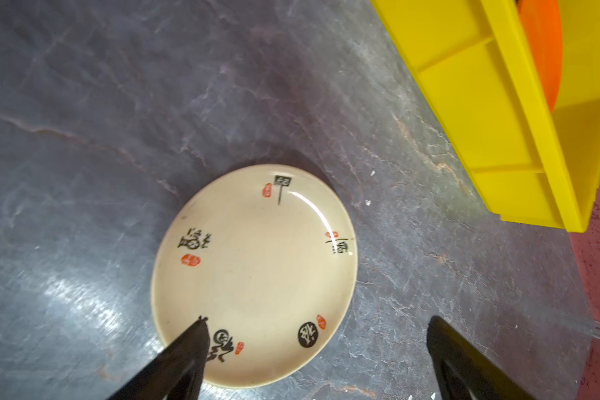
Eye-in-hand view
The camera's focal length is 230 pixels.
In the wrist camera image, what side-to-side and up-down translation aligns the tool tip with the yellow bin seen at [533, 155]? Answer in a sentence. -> Go 22.8 centimetres right and 2.1 centimetres up.
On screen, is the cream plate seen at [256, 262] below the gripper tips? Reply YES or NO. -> NO.
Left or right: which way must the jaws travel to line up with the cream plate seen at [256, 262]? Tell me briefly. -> left
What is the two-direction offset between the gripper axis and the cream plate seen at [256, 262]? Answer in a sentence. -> Move the gripper 4.6 centimetres left and 3.0 centimetres down.
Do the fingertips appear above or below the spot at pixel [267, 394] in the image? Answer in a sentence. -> In the image, the fingertips are above the spot at pixel [267, 394].
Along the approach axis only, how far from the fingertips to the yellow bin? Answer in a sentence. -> I'd say 16.8 centimetres.
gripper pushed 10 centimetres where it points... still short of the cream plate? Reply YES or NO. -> NO
